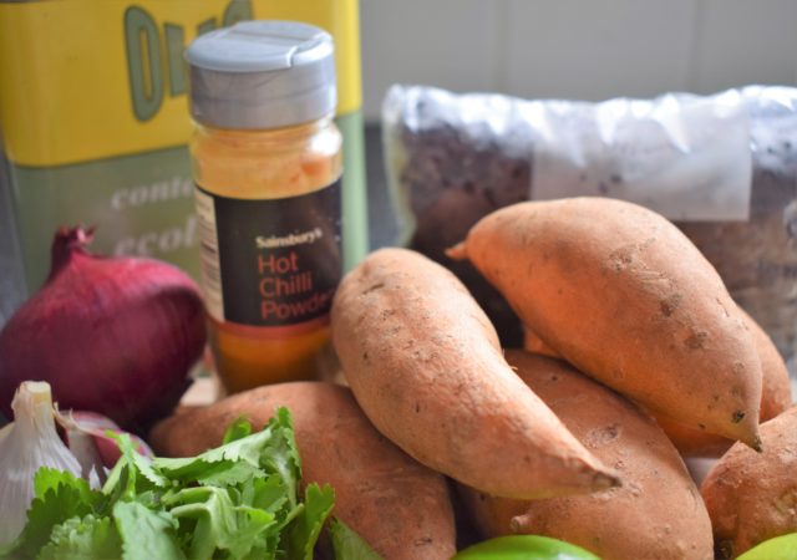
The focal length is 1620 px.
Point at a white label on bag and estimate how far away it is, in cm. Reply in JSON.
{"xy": [649, 153], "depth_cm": 53.8}
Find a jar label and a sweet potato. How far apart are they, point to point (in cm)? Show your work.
Jar label: at (270, 256), depth ≈ 48.6 cm
Sweet potato: at (625, 306), depth ≈ 44.3 cm
Difference across the image ≈ 10.1 cm
Depth difference = 48.6 - 44.3 = 4.3 cm
Distance = √(difference across the image² + depth difference²) = √(10.1² + 4.3²) = 11.0 cm
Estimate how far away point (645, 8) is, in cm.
70.4
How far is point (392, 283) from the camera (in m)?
0.471
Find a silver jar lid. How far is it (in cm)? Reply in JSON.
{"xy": [262, 75], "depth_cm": 45.6}
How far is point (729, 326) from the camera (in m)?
0.436
